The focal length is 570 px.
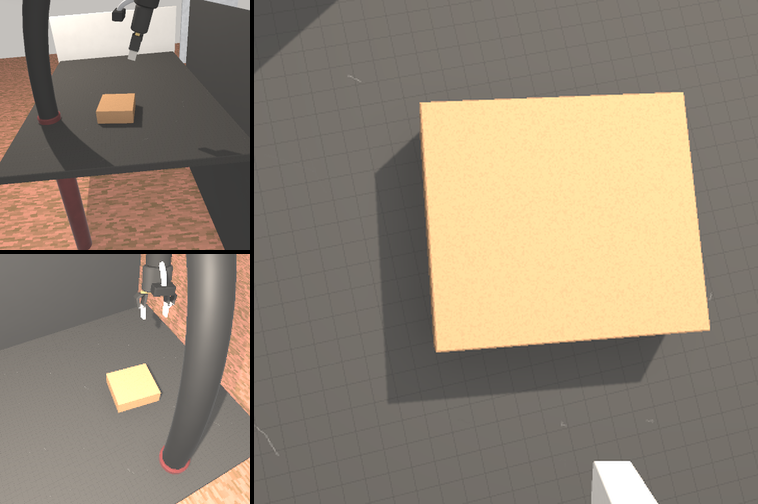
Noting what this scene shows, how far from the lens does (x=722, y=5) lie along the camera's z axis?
1.295 ft

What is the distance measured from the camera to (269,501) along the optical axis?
0.32 metres

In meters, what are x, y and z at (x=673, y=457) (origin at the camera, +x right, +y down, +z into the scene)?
(0.102, 0.126, 0.359)

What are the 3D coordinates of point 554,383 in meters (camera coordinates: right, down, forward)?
(0.030, 0.080, 0.353)

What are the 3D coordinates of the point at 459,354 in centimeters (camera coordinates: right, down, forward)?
(-2.8, 6.2, 34.6)

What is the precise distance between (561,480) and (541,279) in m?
0.13

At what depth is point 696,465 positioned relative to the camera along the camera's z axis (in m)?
0.36

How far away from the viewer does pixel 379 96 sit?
0.35m

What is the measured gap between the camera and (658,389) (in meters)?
0.36

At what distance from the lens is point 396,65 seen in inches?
14.09

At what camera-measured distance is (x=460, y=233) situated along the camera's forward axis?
301 mm

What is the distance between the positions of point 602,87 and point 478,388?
207 mm

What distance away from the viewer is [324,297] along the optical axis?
0.34 meters

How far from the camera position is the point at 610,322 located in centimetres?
30.8
